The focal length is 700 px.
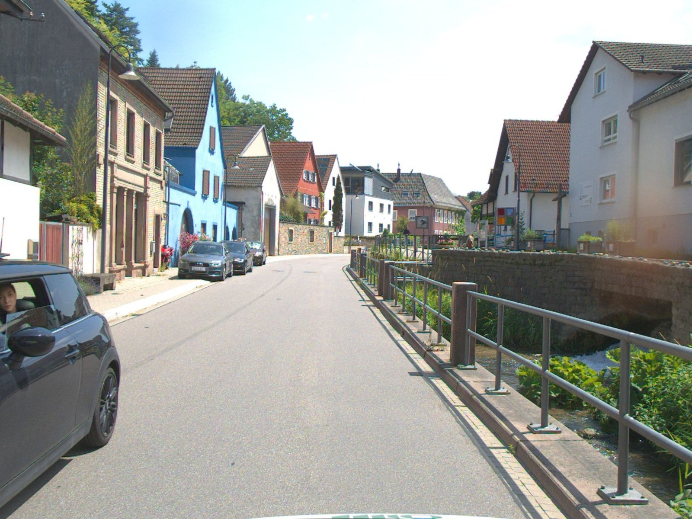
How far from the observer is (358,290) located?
26193 millimetres

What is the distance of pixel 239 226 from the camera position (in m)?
57.1

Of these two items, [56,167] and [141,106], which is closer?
[56,167]

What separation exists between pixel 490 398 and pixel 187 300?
42.8 feet

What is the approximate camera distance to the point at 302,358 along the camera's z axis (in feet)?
34.1

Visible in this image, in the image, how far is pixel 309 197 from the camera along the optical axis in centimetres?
7730

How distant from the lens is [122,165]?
24.6 metres

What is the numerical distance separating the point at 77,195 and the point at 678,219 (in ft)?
72.8

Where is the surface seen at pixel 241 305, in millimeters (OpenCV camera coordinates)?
(-2732, 1156, 18339)

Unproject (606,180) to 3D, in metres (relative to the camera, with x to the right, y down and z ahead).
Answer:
(13.09, -3.81, 35.00)

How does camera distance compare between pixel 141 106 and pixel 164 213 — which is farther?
pixel 164 213

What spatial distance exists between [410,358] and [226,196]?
157 ft

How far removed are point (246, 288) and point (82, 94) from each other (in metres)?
8.04

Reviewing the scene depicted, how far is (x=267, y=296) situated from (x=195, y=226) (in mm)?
20413

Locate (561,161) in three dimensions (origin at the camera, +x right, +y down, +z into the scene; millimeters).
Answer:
(14599, -6330, 47235)

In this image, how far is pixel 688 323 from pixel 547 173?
118ft

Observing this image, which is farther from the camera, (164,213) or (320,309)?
(164,213)

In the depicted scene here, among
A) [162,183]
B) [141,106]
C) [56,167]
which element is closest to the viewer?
[56,167]

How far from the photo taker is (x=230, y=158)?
60.3 metres

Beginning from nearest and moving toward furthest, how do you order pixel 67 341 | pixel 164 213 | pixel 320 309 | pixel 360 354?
1. pixel 67 341
2. pixel 360 354
3. pixel 320 309
4. pixel 164 213

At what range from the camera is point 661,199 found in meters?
28.9

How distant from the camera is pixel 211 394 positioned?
302 inches

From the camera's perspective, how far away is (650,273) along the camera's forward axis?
43.4ft
